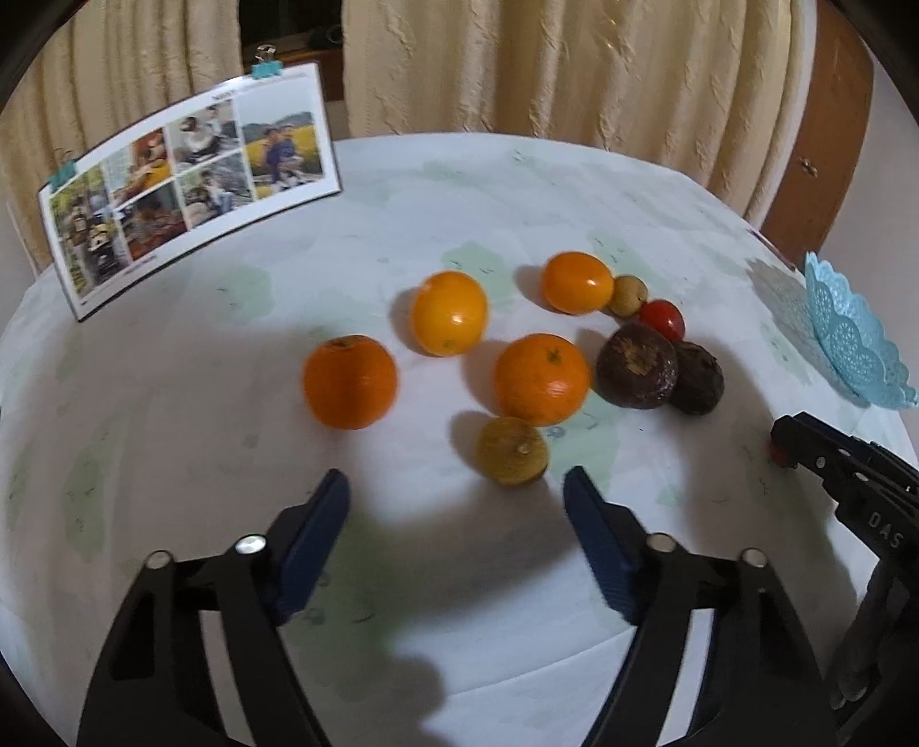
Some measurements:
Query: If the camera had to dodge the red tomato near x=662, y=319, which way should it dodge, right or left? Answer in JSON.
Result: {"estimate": "left"}
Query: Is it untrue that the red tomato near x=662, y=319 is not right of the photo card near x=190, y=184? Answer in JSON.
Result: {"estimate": "yes"}
